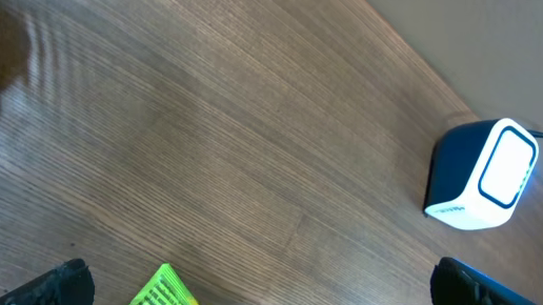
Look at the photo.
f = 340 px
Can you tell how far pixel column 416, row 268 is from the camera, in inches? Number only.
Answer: 15.6
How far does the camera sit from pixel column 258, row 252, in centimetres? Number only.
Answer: 30.5
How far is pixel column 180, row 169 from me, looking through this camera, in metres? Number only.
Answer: 0.285
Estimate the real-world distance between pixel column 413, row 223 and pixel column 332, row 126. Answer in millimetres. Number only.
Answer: 156
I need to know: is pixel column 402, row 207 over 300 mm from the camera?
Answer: yes
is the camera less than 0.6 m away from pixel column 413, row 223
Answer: yes
